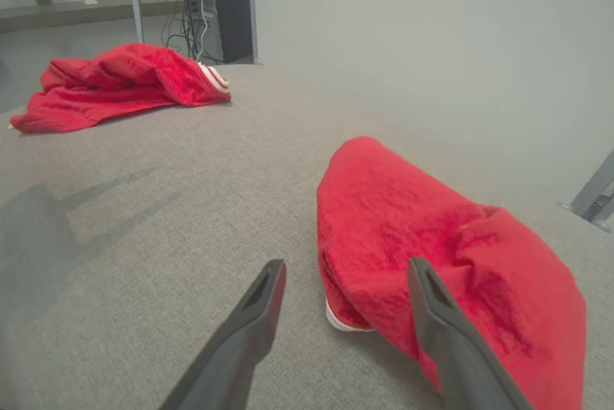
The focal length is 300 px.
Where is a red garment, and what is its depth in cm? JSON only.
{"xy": [139, 77], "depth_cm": 34.8}
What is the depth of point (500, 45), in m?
0.541
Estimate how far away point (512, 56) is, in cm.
53.7
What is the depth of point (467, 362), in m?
0.066
